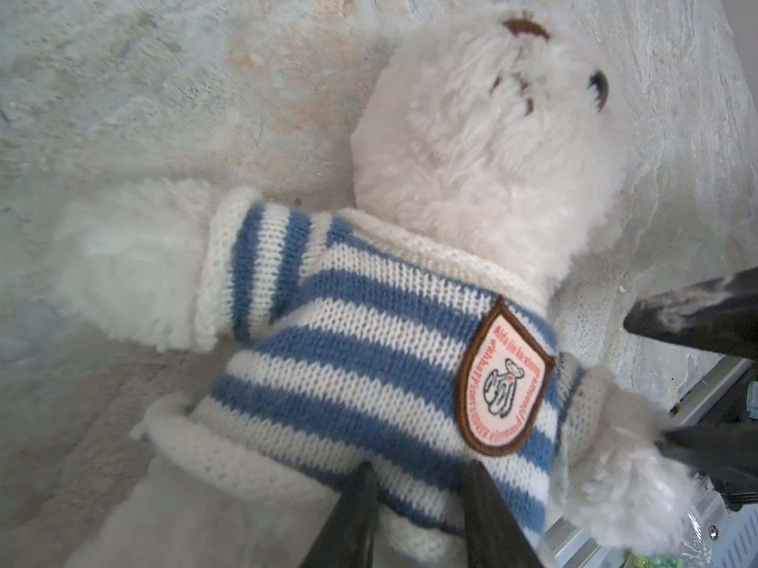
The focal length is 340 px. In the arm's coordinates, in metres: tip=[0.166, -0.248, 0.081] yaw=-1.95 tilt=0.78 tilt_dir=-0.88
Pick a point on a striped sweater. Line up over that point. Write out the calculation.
Striped sweater: pixel (371, 341)
Spot straight below the gripper: (416, 481)
Error right in the picture ≈ -0.015 m
Error up in the picture ≈ 0.036 m
Picture right, in the arm's axes = (cos(yaw), sin(yaw)) = (cos(-1.95), sin(-1.95)) = (-0.370, -0.929)
Picture up, in the arm's axes = (-sin(yaw), cos(yaw)) = (0.929, -0.370)
Move = error right · picture right + error up · picture up = -0.015 · (-0.370, -0.929) + 0.036 · (0.929, -0.370) = (0.039, 0.001) m
New position = tip + move = (0.166, -0.248) + (0.039, 0.001) = (0.205, -0.247) m
Length of the move = √(0.039² + 0.001²) = 0.039 m
Lined up to begin with (within 0.02 m)? 0.039 ≥ 0.02, so no
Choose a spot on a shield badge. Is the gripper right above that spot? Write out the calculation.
Shield badge: pixel (504, 378)
Spot straight below the gripper: (416, 481)
Error right in the picture ≈ 0.021 m
Error up in the picture ≈ 0.027 m
Picture right, in the arm's axes = (cos(yaw), sin(yaw)) = (cos(-1.95), sin(-1.95)) = (-0.370, -0.929)
Picture up, in the arm's axes = (-sin(yaw), cos(yaw)) = (0.929, -0.370)
Move = error right · picture right + error up · picture up = 0.021 · (-0.370, -0.929) + 0.027 · (0.929, -0.370) = (0.017, -0.029) m
New position = tip + move = (0.166, -0.248) + (0.017, -0.029) = (0.183, -0.277) m
Length of the move = √(0.017² + (-0.029)²) = 0.034 m
Lined up (within 0.02 m)? 0.034 ≥ 0.02, so no
